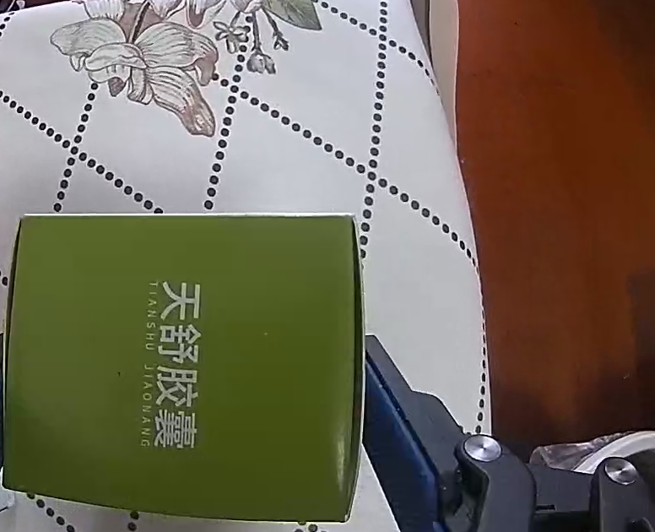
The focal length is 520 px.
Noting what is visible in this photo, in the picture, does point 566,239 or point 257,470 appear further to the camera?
point 566,239

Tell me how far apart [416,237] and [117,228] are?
0.377 ft

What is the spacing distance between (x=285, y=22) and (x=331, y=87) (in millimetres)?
34

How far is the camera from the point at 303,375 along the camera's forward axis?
0.298 feet

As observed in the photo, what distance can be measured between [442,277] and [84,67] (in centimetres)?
15.7

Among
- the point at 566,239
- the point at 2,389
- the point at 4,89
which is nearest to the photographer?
the point at 2,389

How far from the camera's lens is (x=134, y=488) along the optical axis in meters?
0.083

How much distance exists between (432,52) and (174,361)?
0.198m

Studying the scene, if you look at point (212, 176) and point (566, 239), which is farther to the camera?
point (566, 239)

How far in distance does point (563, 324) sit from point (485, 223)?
0.173 meters

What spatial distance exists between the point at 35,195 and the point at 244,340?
0.402ft

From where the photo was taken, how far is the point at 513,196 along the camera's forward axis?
0.660 metres

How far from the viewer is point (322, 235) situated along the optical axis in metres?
0.096

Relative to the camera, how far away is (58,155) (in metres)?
0.169

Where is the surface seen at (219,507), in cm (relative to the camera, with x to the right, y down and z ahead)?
(-1.7, 4.3, 8.4)

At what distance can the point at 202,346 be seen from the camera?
3.54 inches

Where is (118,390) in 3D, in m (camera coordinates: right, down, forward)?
(-0.036, 0.023, 0.086)

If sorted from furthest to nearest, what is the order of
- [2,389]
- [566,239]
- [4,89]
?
[566,239]
[4,89]
[2,389]

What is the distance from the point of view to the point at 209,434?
8.6 cm

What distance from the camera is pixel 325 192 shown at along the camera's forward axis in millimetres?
180

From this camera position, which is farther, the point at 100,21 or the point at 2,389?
the point at 100,21

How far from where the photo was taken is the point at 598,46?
72.7 centimetres

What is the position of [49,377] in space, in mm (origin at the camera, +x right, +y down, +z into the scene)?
(-50, 22, 86)
